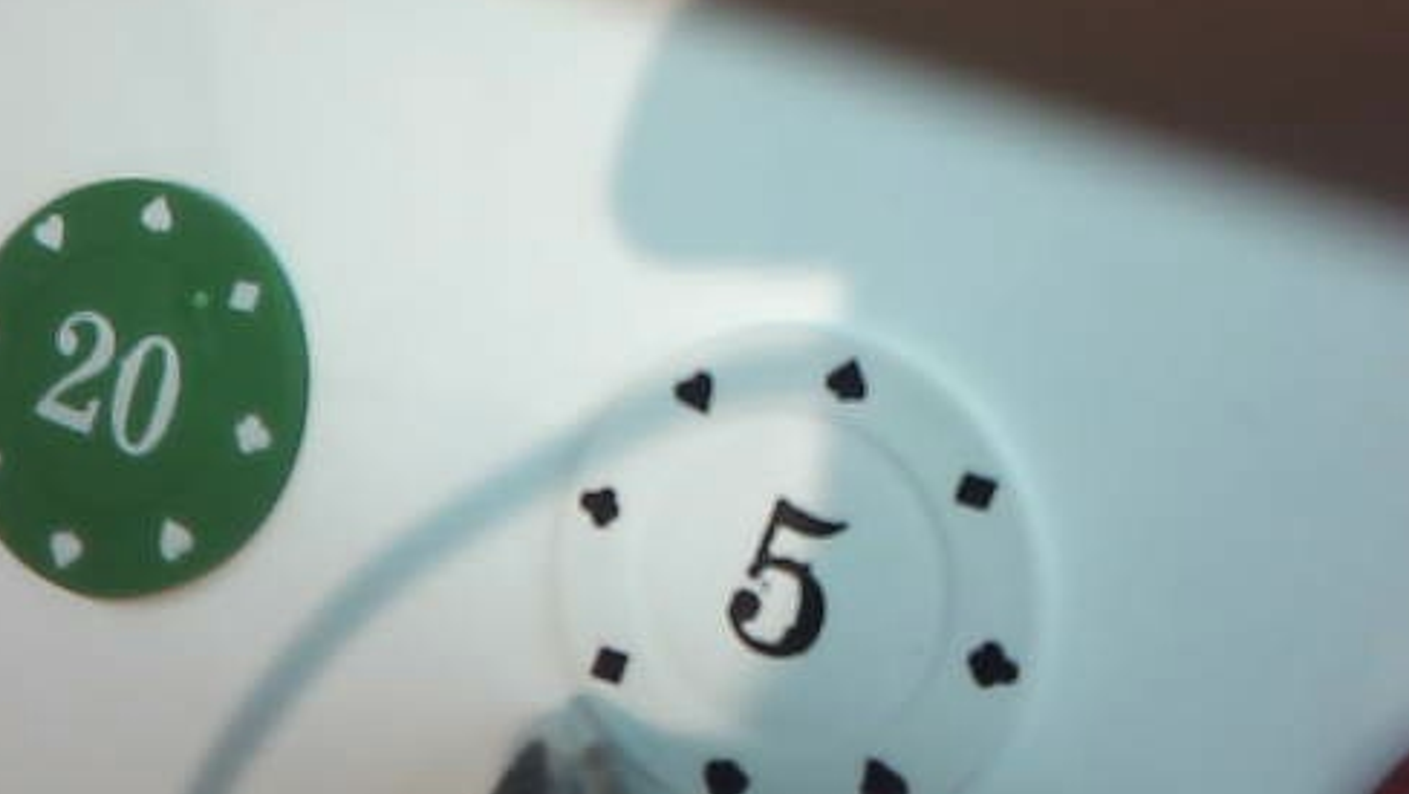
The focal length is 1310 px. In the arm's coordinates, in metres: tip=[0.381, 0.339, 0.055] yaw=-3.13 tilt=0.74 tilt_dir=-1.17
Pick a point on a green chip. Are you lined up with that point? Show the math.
Green chip: pixel (134, 368)
Where the gripper would land if lowered straight down: (623, 711)
Gap right in the picture: about -0.049 m
Gap up in the picture: about 0.028 m
Picture right, in the arm's axes = (cos(yaw), sin(yaw)) = (cos(-3.13), sin(-3.13)) = (-1.000, -0.012)
Picture up, in the arm's axes = (-sin(yaw), cos(yaw)) = (0.012, -1.000)
Move = gap right * picture right + gap up * picture up = -0.049 * (-1.000, -0.012) + 0.028 * (0.012, -1.000) = (0.049, -0.027) m
Goal = tip + move = (0.381, 0.339) + (0.049, -0.027) = (0.430, 0.312) m
Length of the move = sqrt(0.049^2 + (-0.027)^2) = 0.056 m
Lined up (within 0.02 m)? 0.056 >= 0.02, so no
